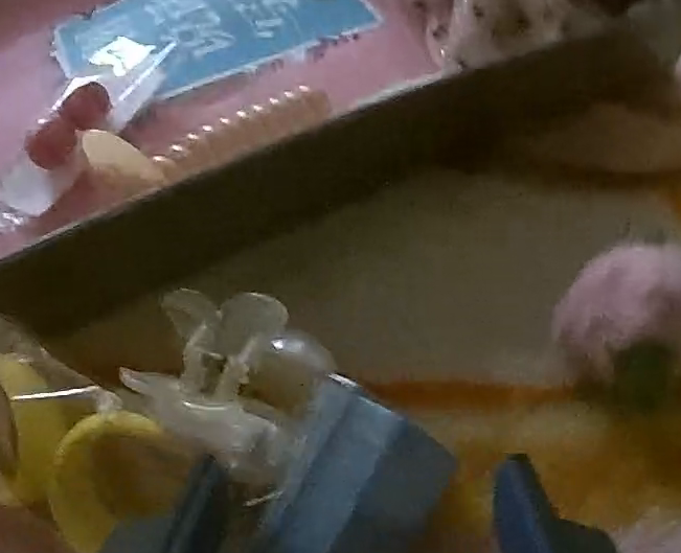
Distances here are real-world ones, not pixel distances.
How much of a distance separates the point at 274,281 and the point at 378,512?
7.8 cm

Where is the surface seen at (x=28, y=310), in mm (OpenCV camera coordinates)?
(-81, 8, 154)

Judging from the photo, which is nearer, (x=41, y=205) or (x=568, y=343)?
(x=568, y=343)

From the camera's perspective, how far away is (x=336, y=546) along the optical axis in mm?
111

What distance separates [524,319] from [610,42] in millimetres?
101

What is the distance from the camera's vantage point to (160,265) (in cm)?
16.7

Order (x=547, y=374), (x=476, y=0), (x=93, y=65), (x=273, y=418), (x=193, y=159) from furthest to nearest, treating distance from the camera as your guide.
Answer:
1. (x=93, y=65)
2. (x=476, y=0)
3. (x=193, y=159)
4. (x=547, y=374)
5. (x=273, y=418)

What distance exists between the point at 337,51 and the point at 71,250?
0.131m

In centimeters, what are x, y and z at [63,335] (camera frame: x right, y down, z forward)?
(-7.8, 1.6, 16.9)

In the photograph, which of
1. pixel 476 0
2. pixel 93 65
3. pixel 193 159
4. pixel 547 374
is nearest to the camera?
pixel 547 374

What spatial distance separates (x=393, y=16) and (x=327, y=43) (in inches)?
1.25

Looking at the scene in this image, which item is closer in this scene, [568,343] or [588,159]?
[568,343]

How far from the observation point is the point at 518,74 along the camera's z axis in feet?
0.591

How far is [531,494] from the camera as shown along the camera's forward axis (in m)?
0.099

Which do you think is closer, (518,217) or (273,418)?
(273,418)

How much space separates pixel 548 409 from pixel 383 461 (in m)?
0.057

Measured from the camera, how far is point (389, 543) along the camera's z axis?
12.0 centimetres

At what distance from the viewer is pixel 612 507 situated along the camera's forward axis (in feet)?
0.435

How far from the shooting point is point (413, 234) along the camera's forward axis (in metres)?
0.183

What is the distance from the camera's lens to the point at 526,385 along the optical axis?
15.4 cm

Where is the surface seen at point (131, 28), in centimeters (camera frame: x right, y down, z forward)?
(-8.7, -10.4, 24.5)

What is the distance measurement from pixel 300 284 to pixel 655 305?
91 millimetres

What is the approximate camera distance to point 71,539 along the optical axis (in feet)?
0.400
